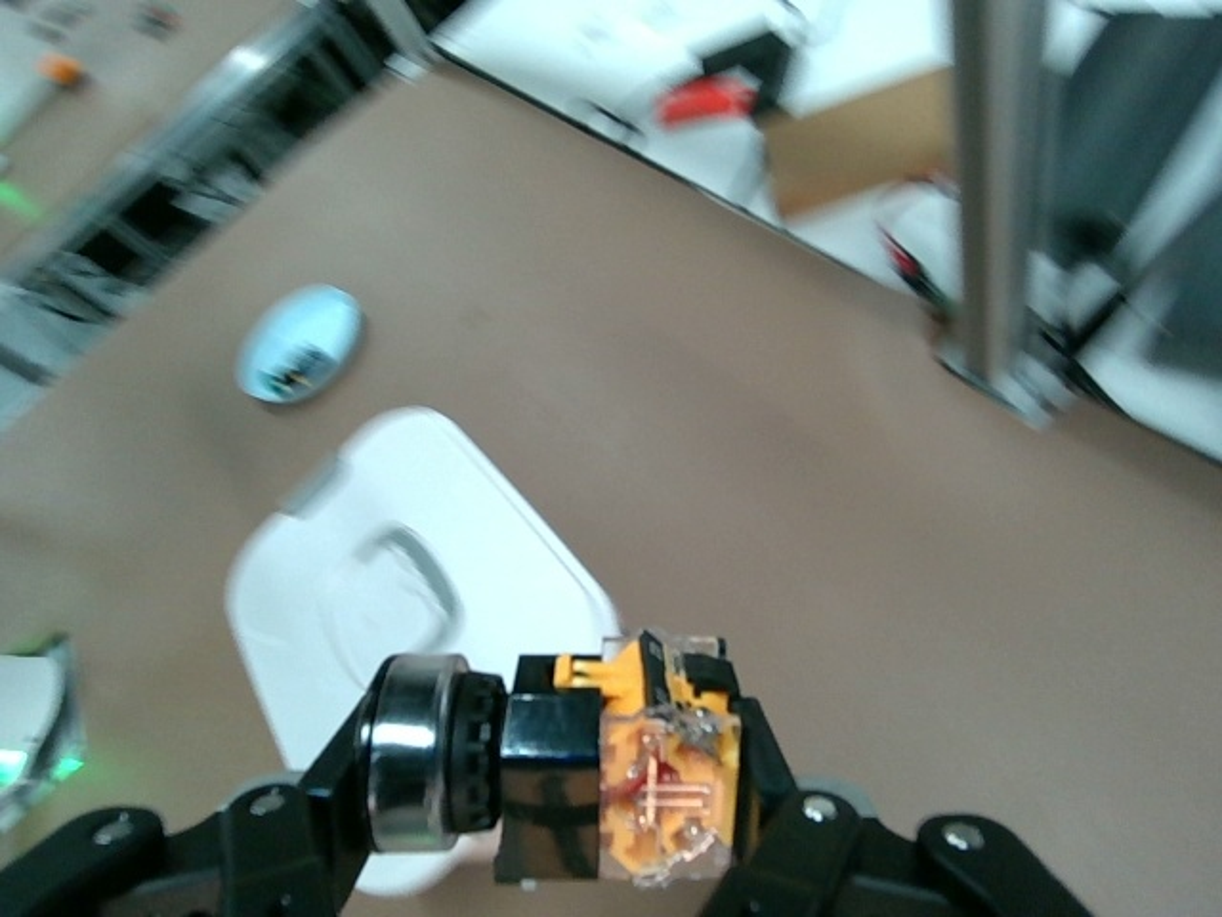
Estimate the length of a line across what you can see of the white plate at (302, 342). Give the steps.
Physical size ≈ 18.1 cm
Edge pixels: (258, 398), (343, 292)
Size in the image = √((343 - 258)² + (398 - 292)²) = 136 px
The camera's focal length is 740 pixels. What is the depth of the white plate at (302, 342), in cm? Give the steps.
Distance from the camera = focal length × physical size / size in the image = 740 × 18.1 / 136 = 98.5 cm
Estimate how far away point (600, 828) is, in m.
0.128
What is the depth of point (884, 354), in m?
0.649
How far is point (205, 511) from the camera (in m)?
0.921
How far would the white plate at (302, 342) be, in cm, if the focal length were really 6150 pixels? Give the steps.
Distance from the camera = focal length × physical size / size in the image = 6150 × 18.1 / 136 = 818.5 cm
